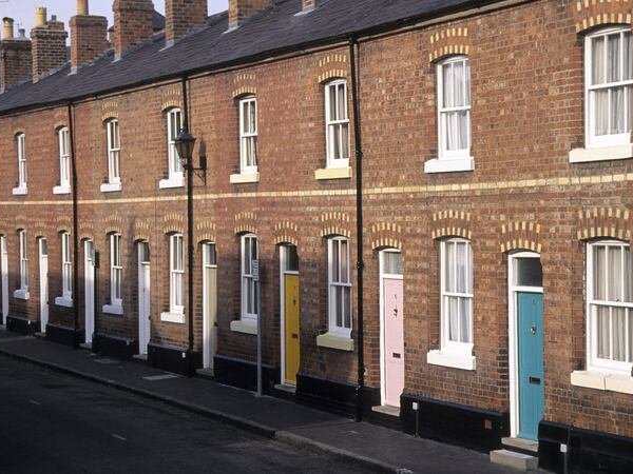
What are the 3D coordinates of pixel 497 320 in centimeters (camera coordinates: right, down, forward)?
(259, 120, 1683)

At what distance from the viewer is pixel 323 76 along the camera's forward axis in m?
20.9

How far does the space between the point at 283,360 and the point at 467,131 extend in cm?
709

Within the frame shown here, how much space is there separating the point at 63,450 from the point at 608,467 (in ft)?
27.0

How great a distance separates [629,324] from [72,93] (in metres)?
20.8

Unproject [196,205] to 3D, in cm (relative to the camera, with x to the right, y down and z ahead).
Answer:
(-261, -68, 2564)

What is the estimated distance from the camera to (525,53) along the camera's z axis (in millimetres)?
16111

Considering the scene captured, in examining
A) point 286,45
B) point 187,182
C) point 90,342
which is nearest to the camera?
point 286,45

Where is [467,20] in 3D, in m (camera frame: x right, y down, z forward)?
(2.22, -3.18, 17.23)

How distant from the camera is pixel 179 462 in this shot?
17.1 m

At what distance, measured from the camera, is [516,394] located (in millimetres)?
16783

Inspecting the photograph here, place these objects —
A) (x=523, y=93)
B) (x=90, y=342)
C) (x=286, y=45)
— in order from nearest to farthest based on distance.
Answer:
(x=523, y=93)
(x=286, y=45)
(x=90, y=342)

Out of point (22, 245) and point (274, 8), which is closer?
point (274, 8)

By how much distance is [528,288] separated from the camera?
16469 millimetres

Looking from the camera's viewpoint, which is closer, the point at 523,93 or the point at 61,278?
the point at 523,93

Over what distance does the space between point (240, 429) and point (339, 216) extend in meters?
4.05

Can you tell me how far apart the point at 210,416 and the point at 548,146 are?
868 cm

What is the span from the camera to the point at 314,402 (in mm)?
21330

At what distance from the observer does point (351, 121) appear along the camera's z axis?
20.3 m

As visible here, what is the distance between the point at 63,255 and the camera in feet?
109

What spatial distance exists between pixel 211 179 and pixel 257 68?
300 cm

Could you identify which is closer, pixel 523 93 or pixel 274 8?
pixel 523 93

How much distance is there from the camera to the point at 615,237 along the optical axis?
575 inches
